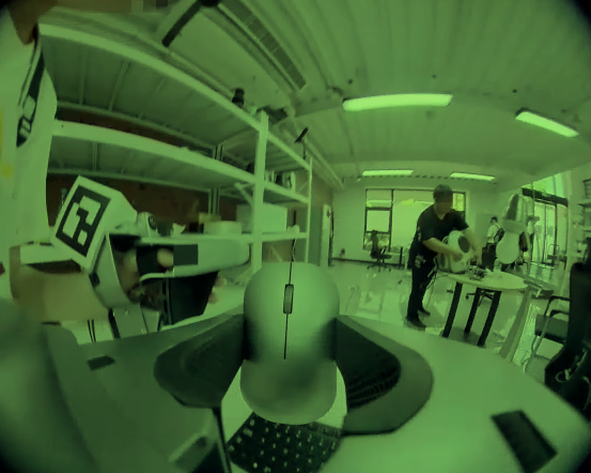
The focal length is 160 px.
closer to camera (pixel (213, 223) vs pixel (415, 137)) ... Pixel (213, 223)
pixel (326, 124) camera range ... 243 centimeters
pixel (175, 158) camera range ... 62 centimeters
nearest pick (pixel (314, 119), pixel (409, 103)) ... Pixel (409, 103)
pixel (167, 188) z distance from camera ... 109 centimeters
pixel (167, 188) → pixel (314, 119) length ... 237 centimeters
